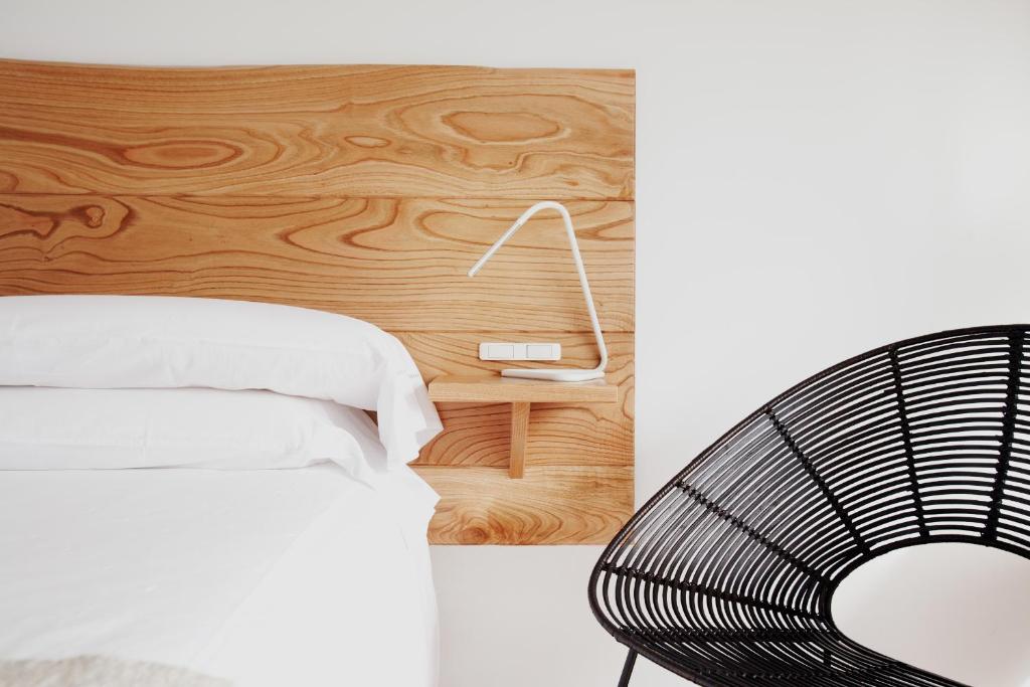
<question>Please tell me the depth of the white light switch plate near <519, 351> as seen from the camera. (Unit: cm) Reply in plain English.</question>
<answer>The picture puts the white light switch plate near <519, 351> at a depth of 221 cm.</answer>
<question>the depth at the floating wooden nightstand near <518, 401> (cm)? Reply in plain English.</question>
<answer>The depth of the floating wooden nightstand near <518, 401> is 202 cm.</answer>
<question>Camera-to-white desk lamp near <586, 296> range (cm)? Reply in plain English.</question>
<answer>Along the camera's viewing axis, the white desk lamp near <586, 296> is 215 cm out.</answer>
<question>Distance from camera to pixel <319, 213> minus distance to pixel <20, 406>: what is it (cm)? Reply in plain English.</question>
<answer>The range offset of pixel <319, 213> beyond pixel <20, 406> is 51 cm.</answer>
